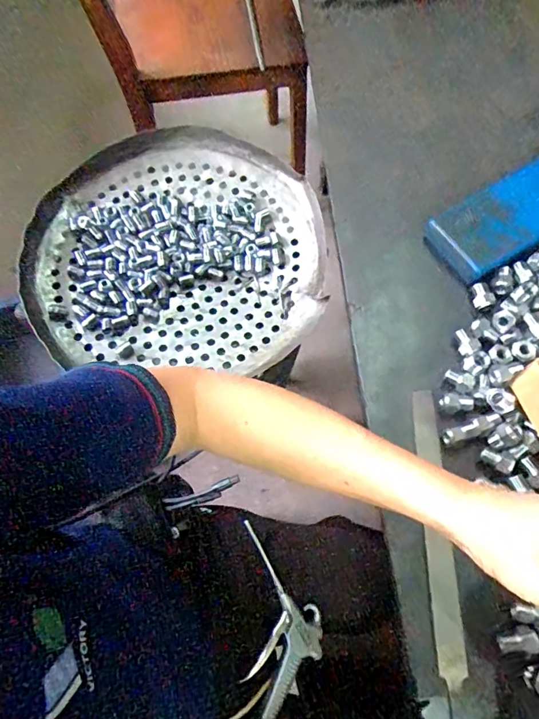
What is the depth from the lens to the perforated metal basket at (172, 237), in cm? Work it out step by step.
Opposite edges: (19, 254), (327, 254)
Actual size across the view ≈ 40.5 cm
Size in the image = 327 − 19 = 308 px
Focal length ≈ 460 px
Distance from the camera = focal length × actual size / size in the image = 460 × 40.5 / 308 = 60.5 cm
